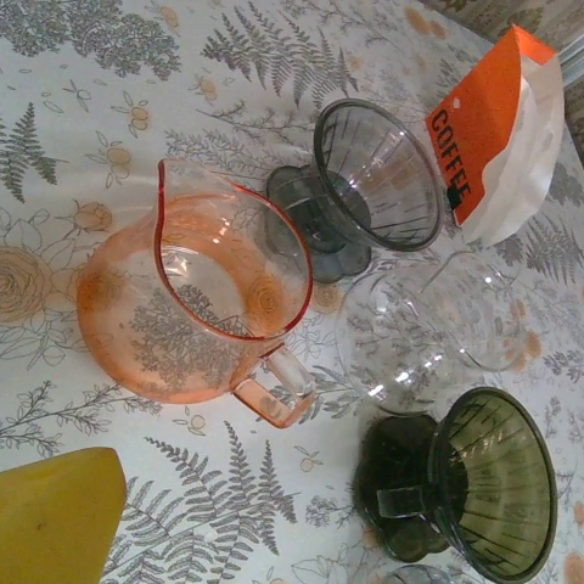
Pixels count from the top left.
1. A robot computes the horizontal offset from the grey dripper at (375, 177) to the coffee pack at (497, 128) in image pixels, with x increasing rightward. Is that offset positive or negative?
positive
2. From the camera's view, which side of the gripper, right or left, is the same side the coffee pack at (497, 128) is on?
right
